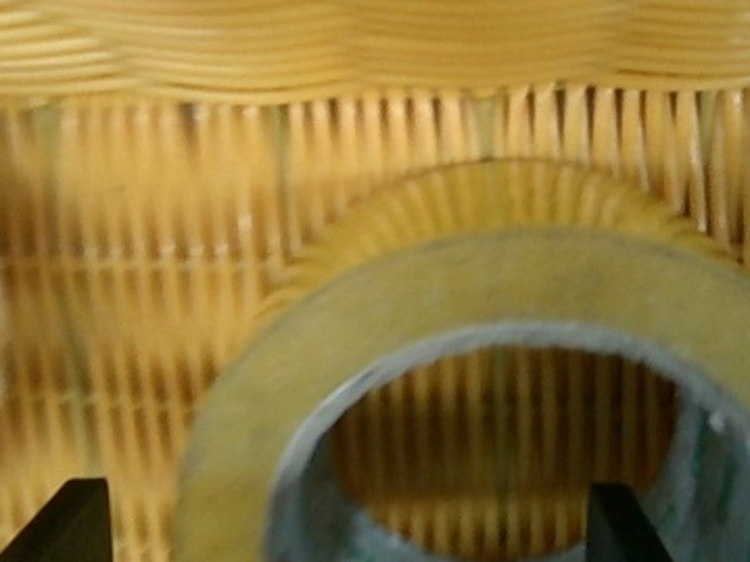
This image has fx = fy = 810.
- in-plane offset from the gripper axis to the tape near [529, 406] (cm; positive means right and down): +3.9, -2.1
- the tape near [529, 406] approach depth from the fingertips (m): 0.014
